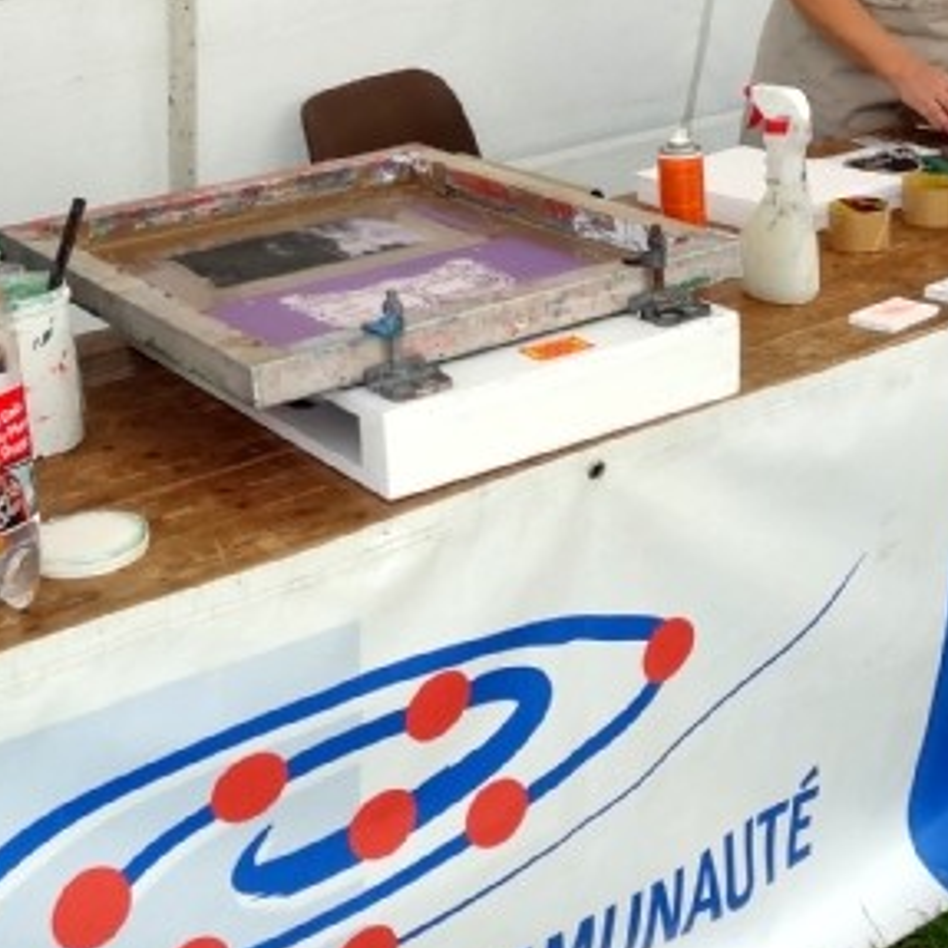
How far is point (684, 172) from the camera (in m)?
2.107
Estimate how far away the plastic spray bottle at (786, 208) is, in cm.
217.4
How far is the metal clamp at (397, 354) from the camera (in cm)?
169.0
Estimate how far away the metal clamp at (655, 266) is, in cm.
188.0
